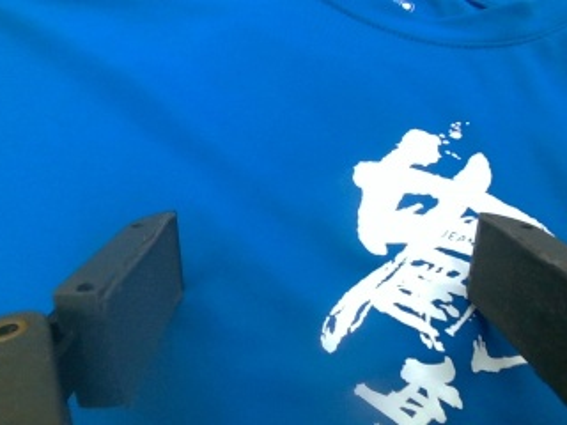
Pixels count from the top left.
Question: camera to pixel (443, 124) distance pls
Tell me briefly.
Answer: The depth is 12.5 centimeters.

Question: What depth would a depth sensor at the camera report for pixel (296, 181)? Tell me briefly.
Answer: The depth is 11.3 centimeters.

Question: More than 9 centimeters between the camera and pixel (233, 32)?
Answer: yes

